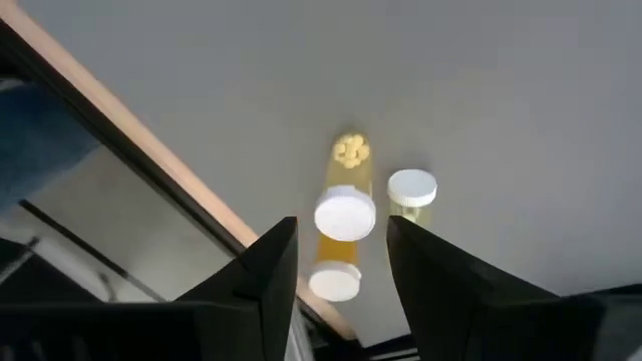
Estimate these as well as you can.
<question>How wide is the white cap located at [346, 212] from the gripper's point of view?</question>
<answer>1.0 inches</answer>
